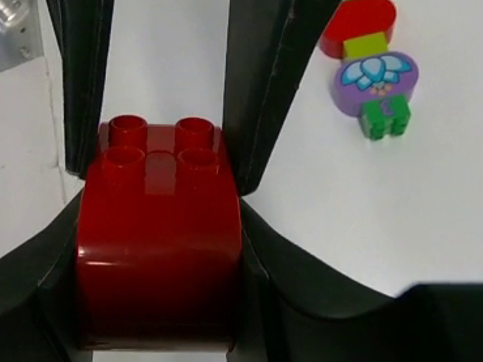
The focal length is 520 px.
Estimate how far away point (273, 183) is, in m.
0.426
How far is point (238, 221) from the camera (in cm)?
10.2
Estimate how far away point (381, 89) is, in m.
0.400
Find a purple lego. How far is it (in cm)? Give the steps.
Location: (376, 77)
Opposite edges: (332, 95), (416, 66)
Size in pixels = √((416 - 332)² + (95 - 66)²) = 89 px
True size ≈ 6.7 cm
Distance = focal length · true size / size in pixels = 520 · 6.7 / 89 = 39.1 cm
